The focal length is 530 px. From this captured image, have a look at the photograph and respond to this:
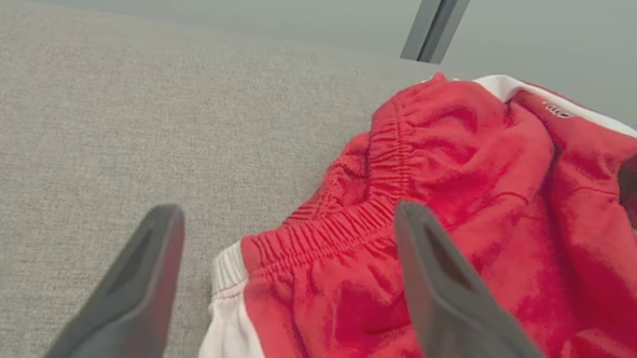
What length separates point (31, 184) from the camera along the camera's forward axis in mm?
218

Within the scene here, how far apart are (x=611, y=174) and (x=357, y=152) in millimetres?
131

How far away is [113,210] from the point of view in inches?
8.60

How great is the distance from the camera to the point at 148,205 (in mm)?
225

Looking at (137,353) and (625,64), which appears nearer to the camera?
(137,353)

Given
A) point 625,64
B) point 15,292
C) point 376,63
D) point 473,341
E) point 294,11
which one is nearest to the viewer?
point 473,341

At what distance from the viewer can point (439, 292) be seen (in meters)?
0.081

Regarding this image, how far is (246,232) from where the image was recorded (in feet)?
0.745

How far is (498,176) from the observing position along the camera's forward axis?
0.816 feet

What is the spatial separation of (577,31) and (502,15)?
129 millimetres

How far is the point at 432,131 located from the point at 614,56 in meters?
0.749

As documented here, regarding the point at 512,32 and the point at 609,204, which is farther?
the point at 512,32

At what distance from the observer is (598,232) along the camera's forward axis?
0.233 m

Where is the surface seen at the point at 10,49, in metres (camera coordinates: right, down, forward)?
(-0.184, -0.077, 0.306)

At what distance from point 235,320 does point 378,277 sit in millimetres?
48

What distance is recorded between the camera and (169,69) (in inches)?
12.92

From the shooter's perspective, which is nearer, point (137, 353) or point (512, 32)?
point (137, 353)

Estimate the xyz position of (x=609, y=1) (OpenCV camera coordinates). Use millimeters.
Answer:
(424, -260, 790)

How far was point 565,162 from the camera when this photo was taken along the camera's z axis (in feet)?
0.917

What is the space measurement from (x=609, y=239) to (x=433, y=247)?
16.9cm

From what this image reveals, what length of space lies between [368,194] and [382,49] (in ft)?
1.889

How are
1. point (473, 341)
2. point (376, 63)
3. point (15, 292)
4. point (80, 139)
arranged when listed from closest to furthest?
point (473, 341)
point (15, 292)
point (80, 139)
point (376, 63)

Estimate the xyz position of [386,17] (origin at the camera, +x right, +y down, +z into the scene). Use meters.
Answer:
(0.092, -0.224, 0.745)
